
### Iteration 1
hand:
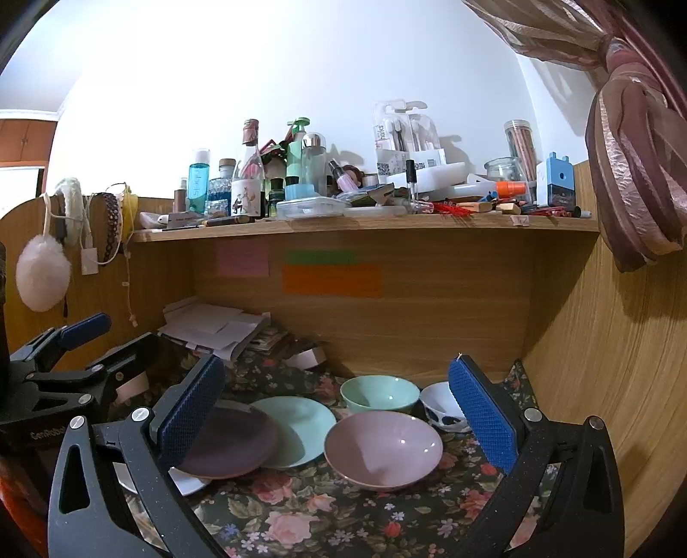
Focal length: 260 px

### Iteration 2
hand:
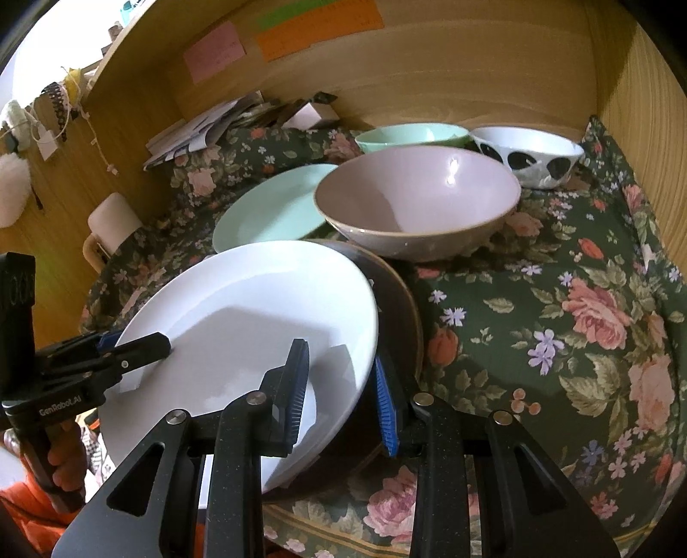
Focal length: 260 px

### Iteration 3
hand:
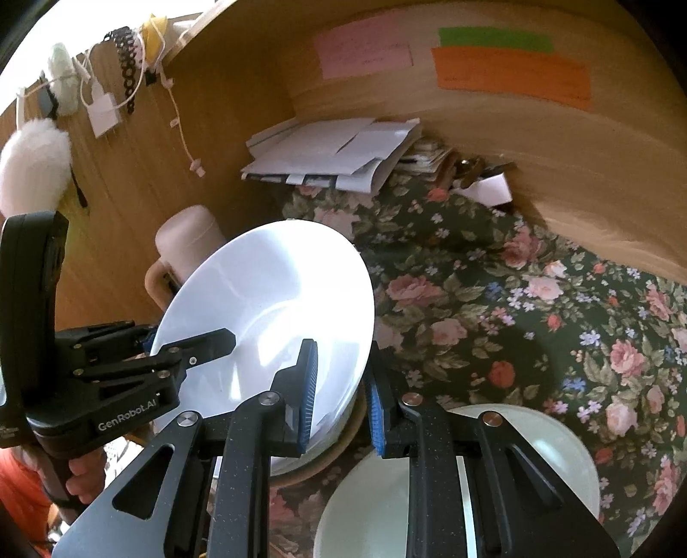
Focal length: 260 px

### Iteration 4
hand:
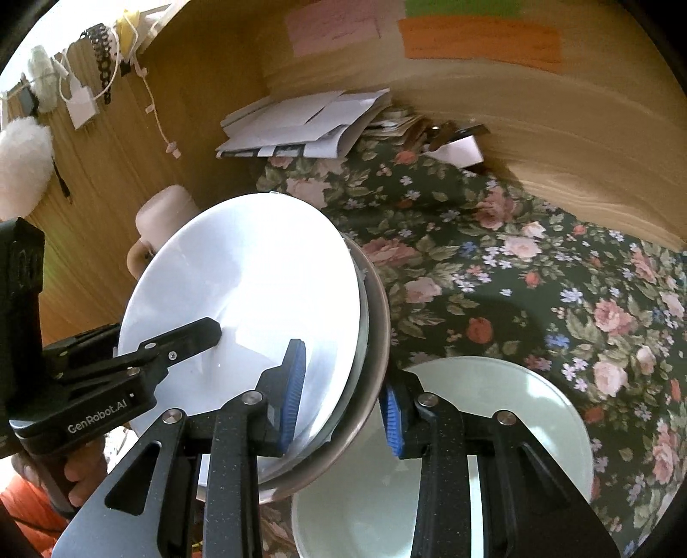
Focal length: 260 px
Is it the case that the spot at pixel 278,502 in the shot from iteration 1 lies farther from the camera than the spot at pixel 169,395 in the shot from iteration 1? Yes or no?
yes
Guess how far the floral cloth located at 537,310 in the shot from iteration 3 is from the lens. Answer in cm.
22.2
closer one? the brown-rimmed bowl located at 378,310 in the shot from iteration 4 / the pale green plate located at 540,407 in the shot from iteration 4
brown-rimmed bowl
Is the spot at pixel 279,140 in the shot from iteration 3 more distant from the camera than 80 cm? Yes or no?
no
